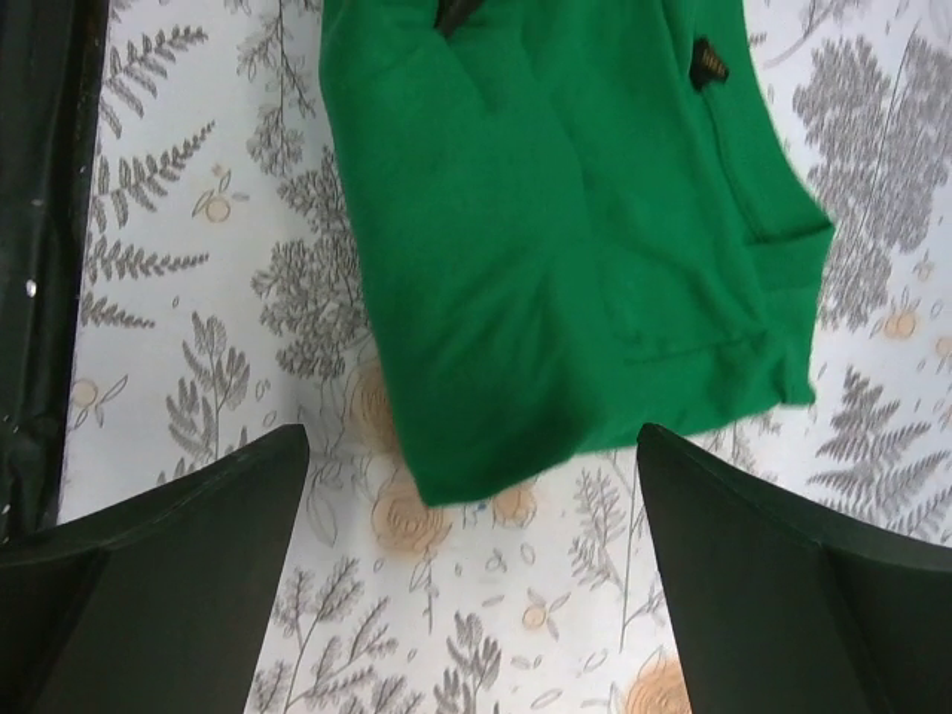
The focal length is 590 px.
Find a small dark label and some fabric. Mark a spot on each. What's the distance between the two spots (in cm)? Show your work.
Small dark label: at (708, 67), depth: about 22.1 cm
Fabric: at (543, 568), depth: about 22.6 cm
Offset across the image: about 20.2 cm
Depth offset = 22.6 - 22.1 = 0.5 cm
Straight-line distance = sqrt(offset across the image^2 + depth offset^2) = sqrt(20.2^2 + 0.5^2) = 20.2 cm
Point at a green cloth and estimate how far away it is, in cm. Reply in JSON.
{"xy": [537, 159], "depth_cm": 16.9}
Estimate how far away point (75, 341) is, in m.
0.185
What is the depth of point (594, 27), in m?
0.210
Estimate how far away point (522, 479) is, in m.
0.182
